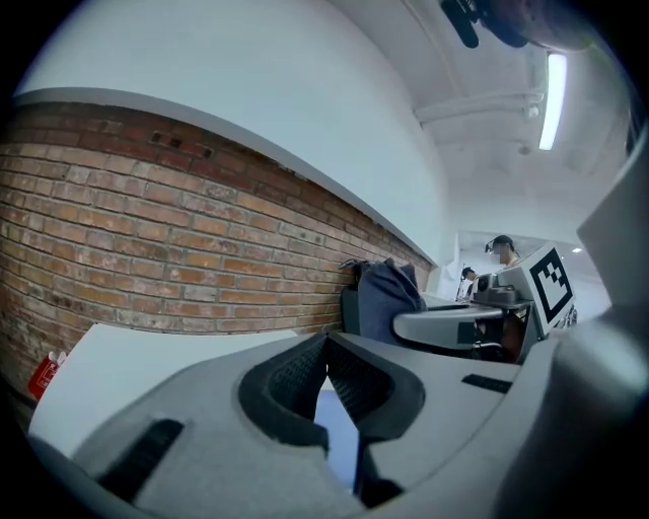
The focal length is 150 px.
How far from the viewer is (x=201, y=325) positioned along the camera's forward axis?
44.0cm

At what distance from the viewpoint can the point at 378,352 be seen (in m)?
0.075

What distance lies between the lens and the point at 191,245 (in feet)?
1.319

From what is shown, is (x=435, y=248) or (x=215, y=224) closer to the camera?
(x=215, y=224)

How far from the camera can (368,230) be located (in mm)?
994

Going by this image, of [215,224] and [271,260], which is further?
[271,260]

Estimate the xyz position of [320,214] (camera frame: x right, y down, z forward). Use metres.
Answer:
(-0.017, -0.215, 0.723)

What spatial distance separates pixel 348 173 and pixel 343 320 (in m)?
0.679

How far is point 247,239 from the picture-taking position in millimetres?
524

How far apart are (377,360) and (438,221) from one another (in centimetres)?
247.2

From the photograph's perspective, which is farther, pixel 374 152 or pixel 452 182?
pixel 452 182

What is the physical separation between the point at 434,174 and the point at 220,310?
2.433 metres

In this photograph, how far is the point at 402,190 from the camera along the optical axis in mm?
966

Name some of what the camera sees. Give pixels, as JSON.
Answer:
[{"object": "cloth", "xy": [384, 296]}, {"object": "plate", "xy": [335, 437]}]

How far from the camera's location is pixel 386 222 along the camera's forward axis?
36.24 inches

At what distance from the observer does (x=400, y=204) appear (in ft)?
3.149

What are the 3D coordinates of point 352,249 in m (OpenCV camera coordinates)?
(0.168, -0.054, 0.913)

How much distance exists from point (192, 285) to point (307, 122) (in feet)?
2.290
